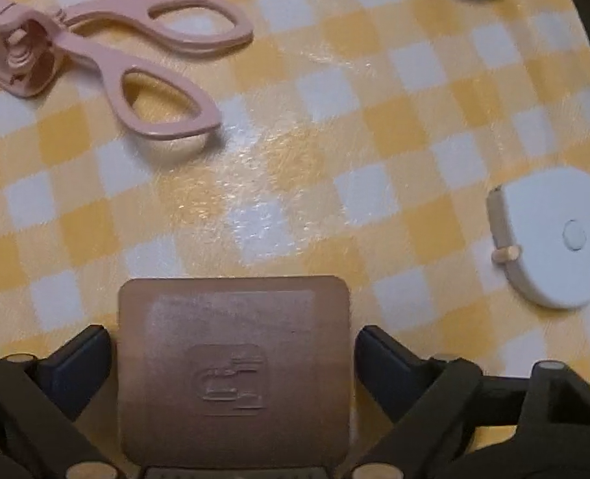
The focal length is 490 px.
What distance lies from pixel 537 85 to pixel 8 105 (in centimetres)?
21.6

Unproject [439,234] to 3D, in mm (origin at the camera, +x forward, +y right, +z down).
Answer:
(170, 52, -1)

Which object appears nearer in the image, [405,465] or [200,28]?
[405,465]

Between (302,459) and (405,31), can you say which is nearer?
(302,459)

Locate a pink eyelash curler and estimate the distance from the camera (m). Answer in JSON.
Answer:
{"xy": [100, 49], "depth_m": 0.152}

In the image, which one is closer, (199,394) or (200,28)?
(199,394)

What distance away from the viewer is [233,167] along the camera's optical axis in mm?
169

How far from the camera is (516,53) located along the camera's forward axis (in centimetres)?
17.9

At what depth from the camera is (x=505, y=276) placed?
169 mm

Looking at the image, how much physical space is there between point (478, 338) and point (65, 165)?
165mm

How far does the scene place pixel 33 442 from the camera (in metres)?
0.065

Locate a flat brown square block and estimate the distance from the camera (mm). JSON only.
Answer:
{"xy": [233, 358], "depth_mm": 130}

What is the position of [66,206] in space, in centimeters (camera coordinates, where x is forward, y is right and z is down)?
(16.2, -8.3, -1.2)

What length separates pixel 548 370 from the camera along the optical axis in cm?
9.3

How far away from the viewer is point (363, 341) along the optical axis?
0.138 metres

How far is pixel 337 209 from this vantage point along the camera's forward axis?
16.9 centimetres

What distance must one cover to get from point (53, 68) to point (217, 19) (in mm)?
67

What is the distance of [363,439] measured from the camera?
0.160 m

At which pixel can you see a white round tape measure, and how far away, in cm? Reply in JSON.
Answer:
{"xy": [560, 244], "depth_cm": 15.7}

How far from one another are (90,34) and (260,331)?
0.132m
